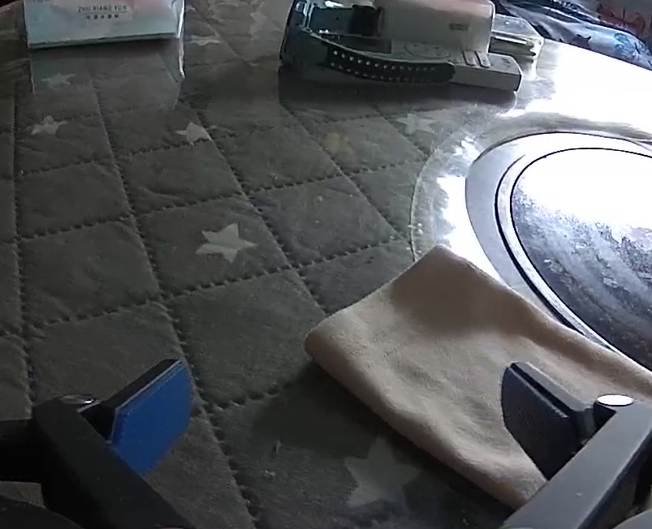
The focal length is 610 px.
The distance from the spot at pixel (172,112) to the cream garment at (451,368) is 22.3 centimeters.
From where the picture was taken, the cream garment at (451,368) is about 20.4 centimeters away.
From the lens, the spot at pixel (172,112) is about 33.5 centimeters away.
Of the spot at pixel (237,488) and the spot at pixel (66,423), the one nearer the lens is the spot at pixel (66,423).
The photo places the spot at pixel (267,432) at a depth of 17.9 centimeters.
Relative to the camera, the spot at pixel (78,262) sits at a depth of 22.8 centimeters.
